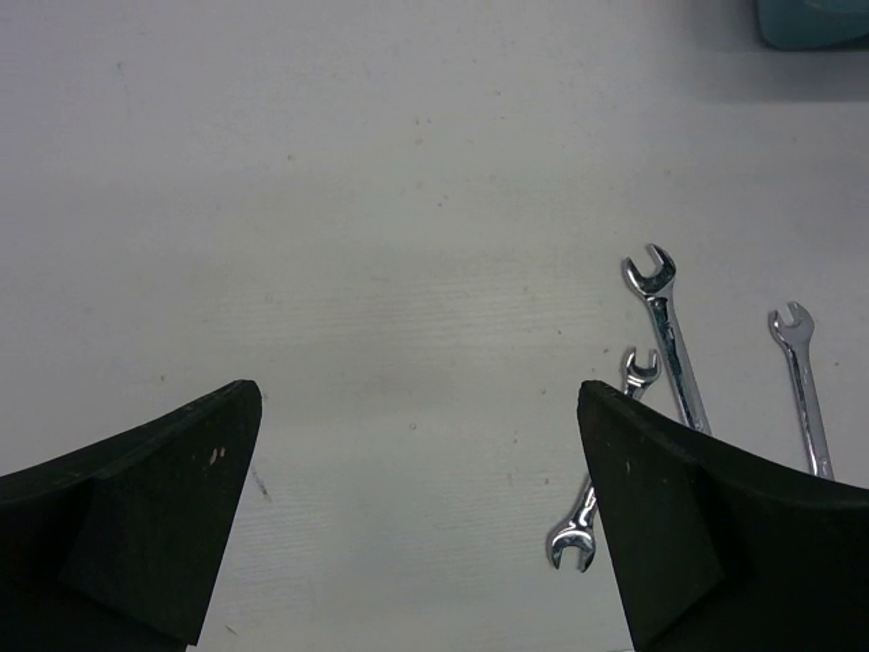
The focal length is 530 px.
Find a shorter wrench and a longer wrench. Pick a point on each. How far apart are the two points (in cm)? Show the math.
Shorter wrench: at (794, 336), depth ≈ 35.7 cm
Longer wrench: at (575, 530), depth ≈ 32.6 cm
Gap across the image ≈ 19.8 cm
Depth gap = 35.7 - 32.6 = 3.1 cm
Straight-line distance = √(gap across the image² + depth gap²) = √(19.8² + 3.1²) = 20.0 cm
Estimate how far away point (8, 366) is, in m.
0.310
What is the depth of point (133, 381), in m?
0.315
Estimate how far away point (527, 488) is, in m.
0.329
